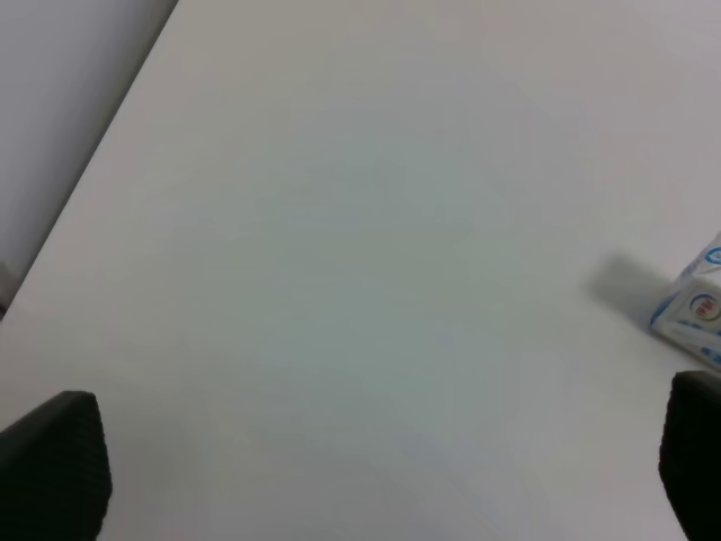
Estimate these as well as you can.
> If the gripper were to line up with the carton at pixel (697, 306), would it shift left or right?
Right for the carton at pixel (697, 306).
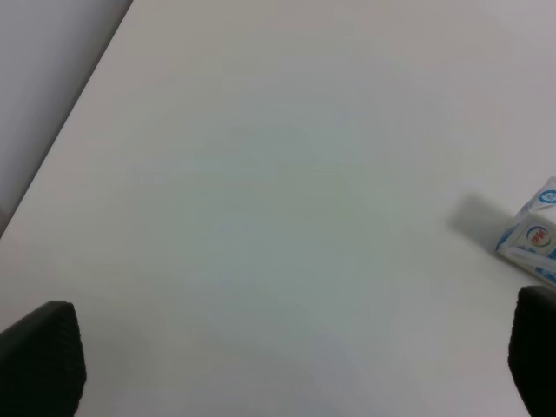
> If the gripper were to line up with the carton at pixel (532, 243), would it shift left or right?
Right for the carton at pixel (532, 243).
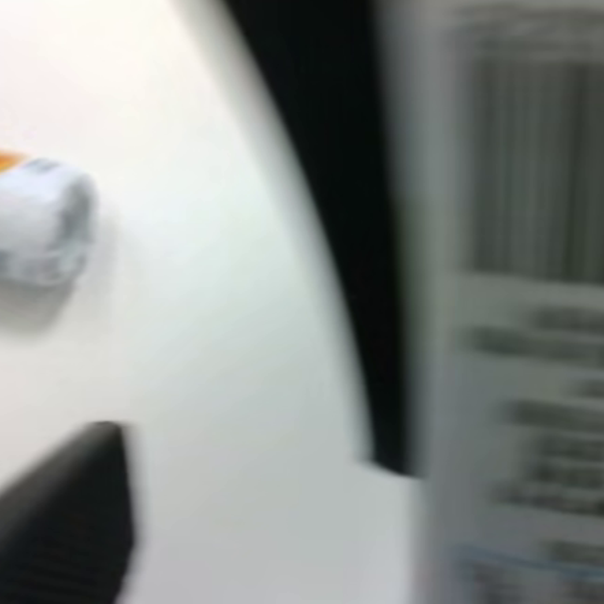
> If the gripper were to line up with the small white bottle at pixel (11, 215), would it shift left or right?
Left for the small white bottle at pixel (11, 215).
